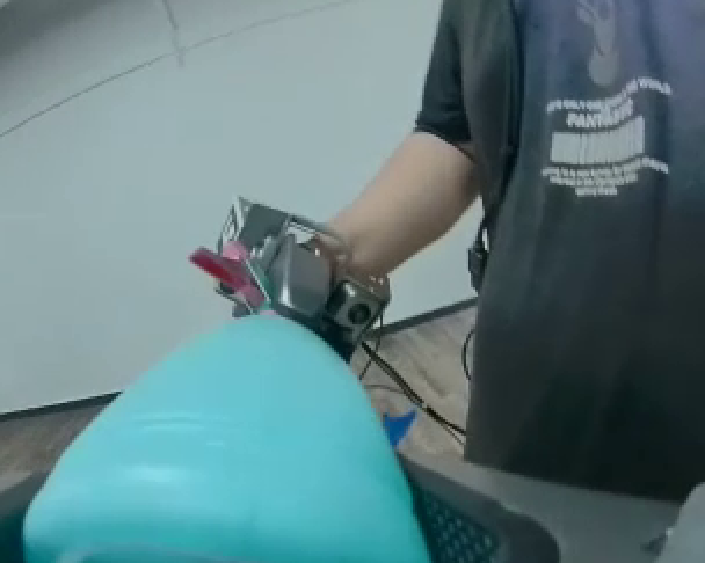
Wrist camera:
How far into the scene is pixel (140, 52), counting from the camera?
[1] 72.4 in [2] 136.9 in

1

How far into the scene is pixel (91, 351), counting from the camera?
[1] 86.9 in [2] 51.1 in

1

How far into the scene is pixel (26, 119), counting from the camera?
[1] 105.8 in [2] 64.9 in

2

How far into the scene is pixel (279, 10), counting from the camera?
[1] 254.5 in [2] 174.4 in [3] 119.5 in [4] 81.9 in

4

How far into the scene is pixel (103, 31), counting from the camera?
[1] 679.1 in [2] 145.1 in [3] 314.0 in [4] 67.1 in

4

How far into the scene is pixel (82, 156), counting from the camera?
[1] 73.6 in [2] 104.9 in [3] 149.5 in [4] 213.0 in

1

